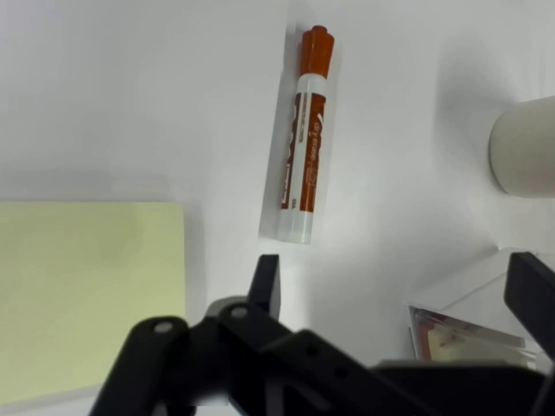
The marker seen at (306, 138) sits 22.3 centimeters from the camera.
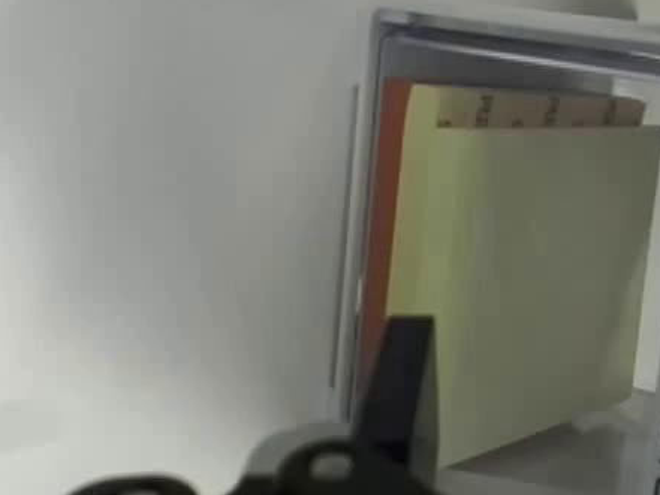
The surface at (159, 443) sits 24.4 centimeters from the camera.
